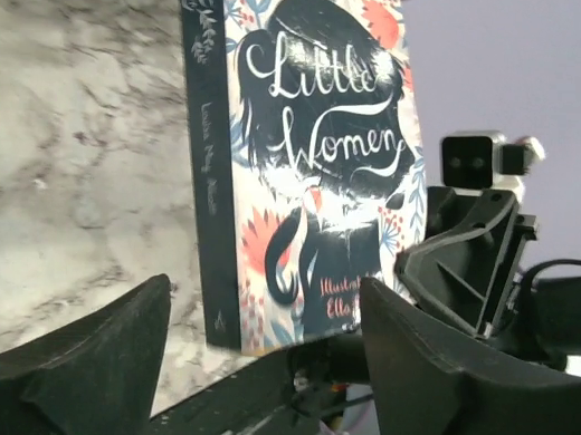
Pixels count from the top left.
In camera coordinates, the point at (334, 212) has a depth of 7.8 inches.
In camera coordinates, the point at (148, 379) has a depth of 4.8 inches.
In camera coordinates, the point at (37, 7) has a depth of 11.0 inches.
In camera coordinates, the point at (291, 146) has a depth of 7.2 inches.
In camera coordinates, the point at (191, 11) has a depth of 6.7 inches.
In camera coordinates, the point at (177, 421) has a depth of 13.7 inches.
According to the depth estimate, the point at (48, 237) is 10.7 inches from the camera.
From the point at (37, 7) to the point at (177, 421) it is 12.4 inches.
